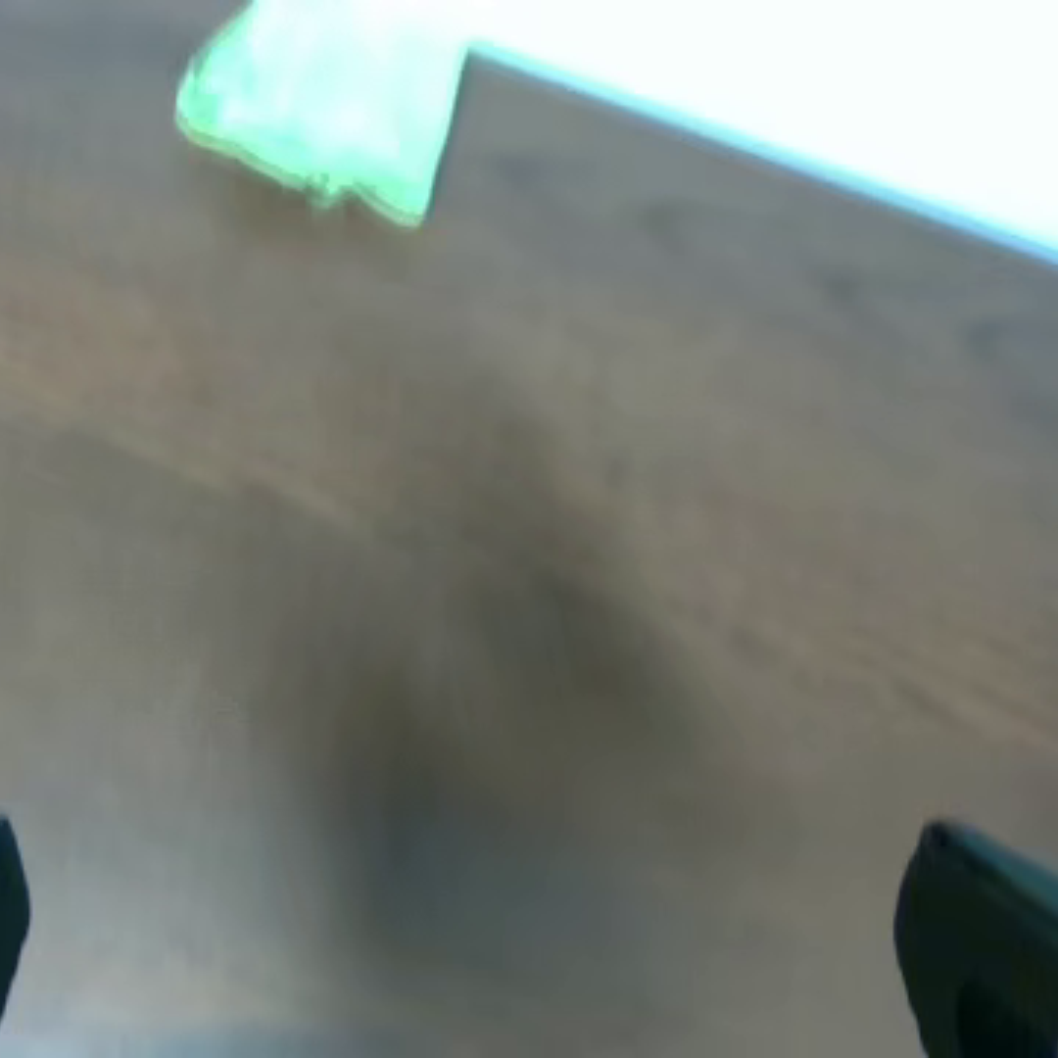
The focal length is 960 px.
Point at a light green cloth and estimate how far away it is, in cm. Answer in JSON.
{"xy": [318, 89], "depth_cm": 47.8}
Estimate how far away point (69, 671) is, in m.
0.35
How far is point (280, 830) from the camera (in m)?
0.34
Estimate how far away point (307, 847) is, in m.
0.34
